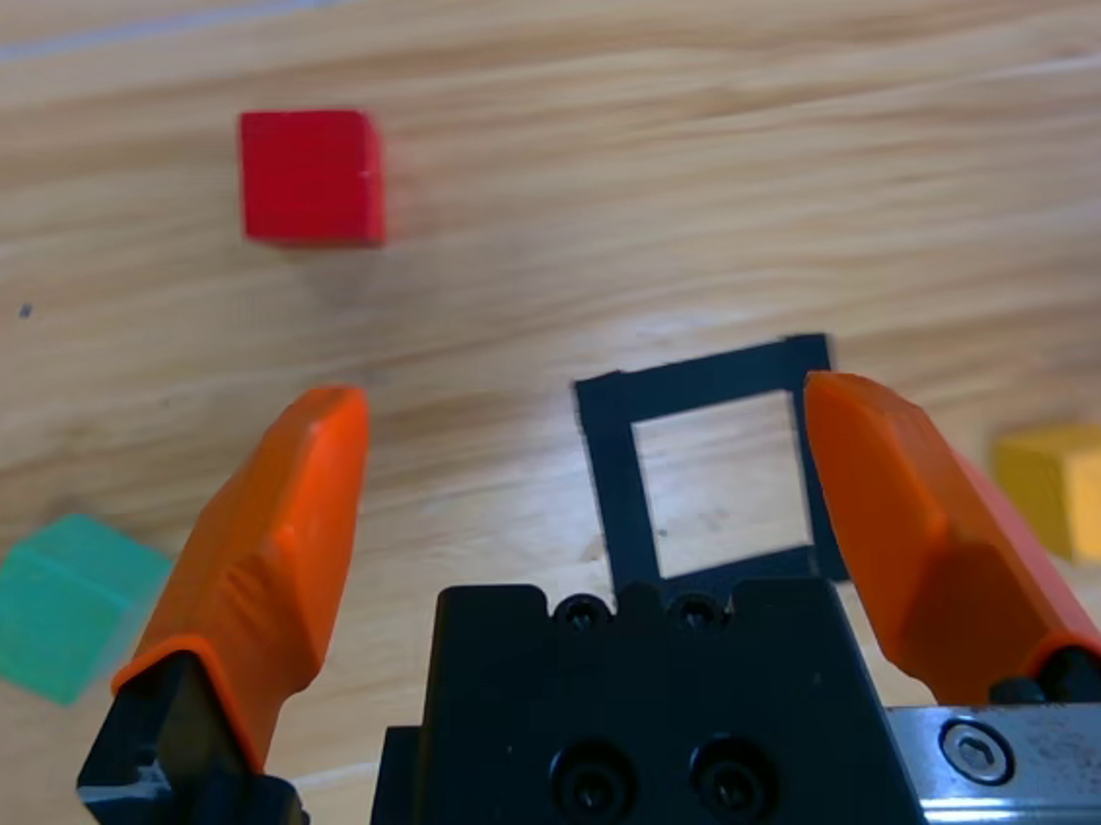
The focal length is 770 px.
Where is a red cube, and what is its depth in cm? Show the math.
Pixel: (312, 176)
Opposite edges: (241, 181), (381, 177)
Apparent size = √((381 - 241)² + (181 - 177)²) = 140 px
Real size ≈ 4.1 cm
Depth = focal length × real size / apparent size = 770 × 4.1 / 140 = 22.5 cm
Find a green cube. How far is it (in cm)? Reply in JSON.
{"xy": [57, 604], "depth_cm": 23.7}
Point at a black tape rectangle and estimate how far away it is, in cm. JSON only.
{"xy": [603, 477], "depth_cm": 28.7}
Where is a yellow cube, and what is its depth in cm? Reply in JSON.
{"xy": [1084, 485], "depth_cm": 26.6}
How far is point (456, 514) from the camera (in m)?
0.284
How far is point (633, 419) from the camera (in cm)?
28.5
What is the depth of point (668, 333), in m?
0.283
